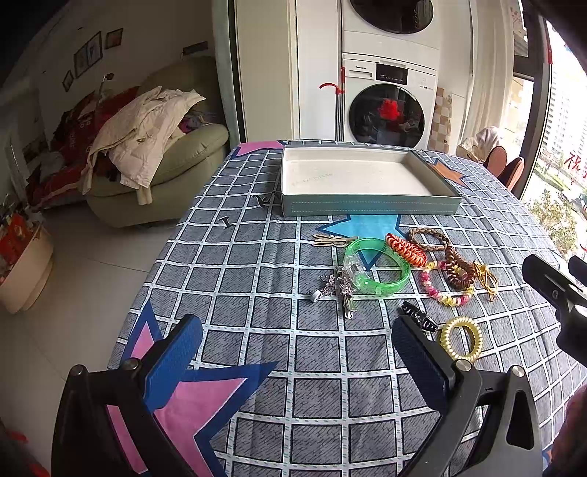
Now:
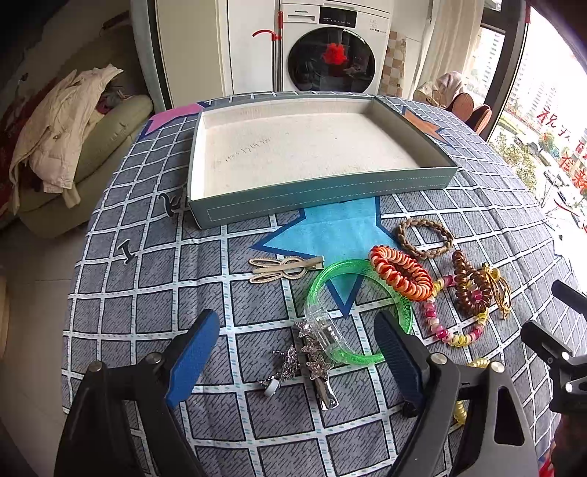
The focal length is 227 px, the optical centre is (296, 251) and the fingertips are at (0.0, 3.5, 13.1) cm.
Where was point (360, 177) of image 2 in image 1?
[390, 197]
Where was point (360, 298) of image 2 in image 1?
[378, 263]
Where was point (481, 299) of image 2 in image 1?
[466, 278]
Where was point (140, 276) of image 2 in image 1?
[236, 235]
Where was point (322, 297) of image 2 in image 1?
[354, 257]
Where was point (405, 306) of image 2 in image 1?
[407, 269]
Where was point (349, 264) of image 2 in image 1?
[373, 239]
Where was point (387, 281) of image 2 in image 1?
[396, 252]
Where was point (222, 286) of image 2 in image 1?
[294, 244]
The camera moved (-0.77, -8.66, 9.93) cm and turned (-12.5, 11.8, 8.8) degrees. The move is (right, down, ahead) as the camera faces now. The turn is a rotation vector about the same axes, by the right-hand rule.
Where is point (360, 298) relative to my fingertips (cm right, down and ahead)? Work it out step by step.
Match in image 1: (378, 263)
Lens distortion: small
Without the rotation = (378, 263) rotated by (12.5, -11.8, -8.8) degrees = (326, 205)
Parallax in y = 205 - 298 = -93 px
Pixels from centre = 205 - 251 = -46 px
Depth = (focal length * move down - pixels from centre * move ahead) / parallax = (227 * (-8.66) - (-46) * 9.93) / (-93) = (-1965.82 - (-456.78)) / (-93) = -1509.04 / (-93) = 16.2 cm
Right of the camera ≈ 4.8 cm
Down from the camera ≈ 3.5 cm
From the fingertips = (right, down, depth) - fingertips = (4.8, 3.5, 16.2) - (0.0, 3.5, 13.1) = (4.8, 0.0, 3.1) cm
Between the fingers? no
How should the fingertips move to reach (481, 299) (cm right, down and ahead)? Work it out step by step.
Match in image 1: (466, 278)
Lens distortion: too large to triangulate
Estimated depth ≈ 14.3 cm
Right of the camera ≈ 15.9 cm
Down from the camera ≈ 4.2 cm
From the fingertips = (right, down, depth) - fingertips = (15.9, 4.2, 14.3) - (0.0, 3.5, 13.1) = (15.9, 0.7, 1.2) cm
Between the fingers? no
